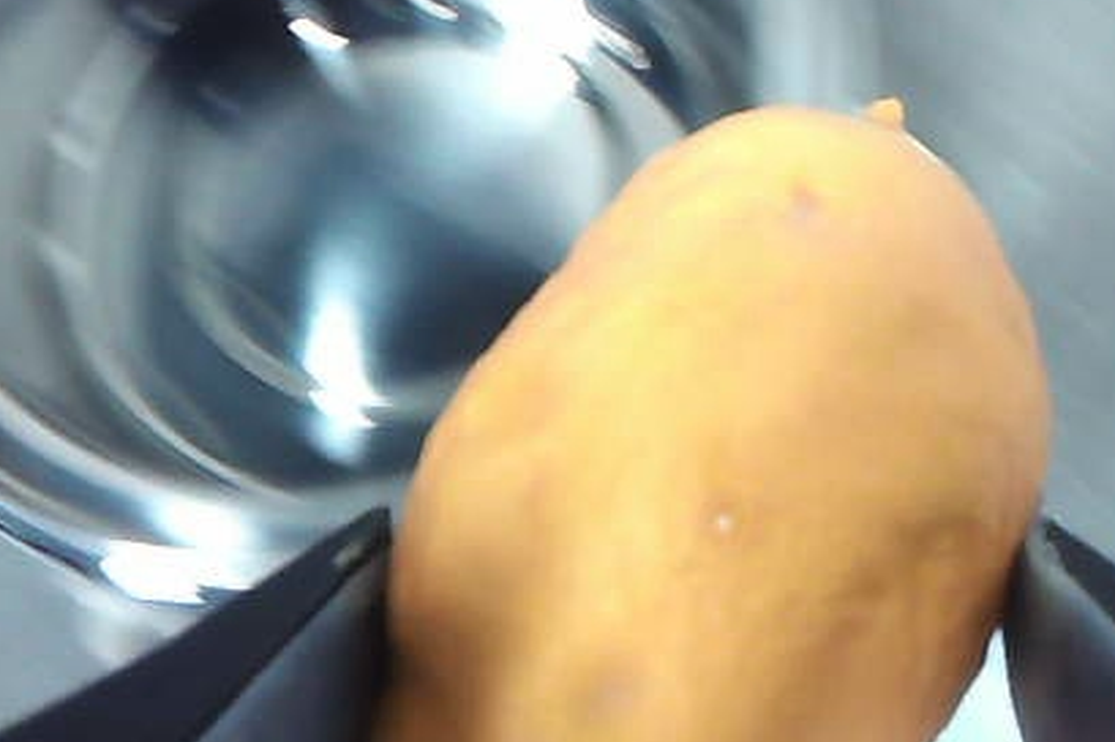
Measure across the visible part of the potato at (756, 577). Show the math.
Physical size ≈ 5.3 cm
Endpoints: (458, 391), (955, 701)
Size in pixels = sqrt((955 - 458)^2 + (701 - 391)^2) = 586 px
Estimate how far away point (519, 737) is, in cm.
9.7
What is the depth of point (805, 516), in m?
0.099
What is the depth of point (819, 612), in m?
0.099
